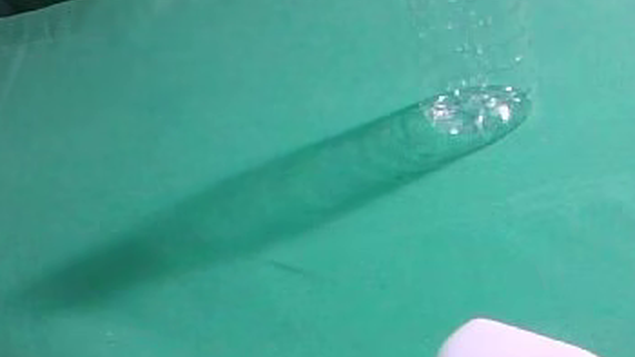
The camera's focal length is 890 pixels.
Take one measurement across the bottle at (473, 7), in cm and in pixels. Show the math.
Real span ≈ 4.9 cm
Endpoints: (413, 11), (521, 4)
Apparent span = √((521 - 413)² + (11 - 4)²) = 108 px
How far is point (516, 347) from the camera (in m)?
0.28
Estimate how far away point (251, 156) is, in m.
0.45
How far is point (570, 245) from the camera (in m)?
0.36
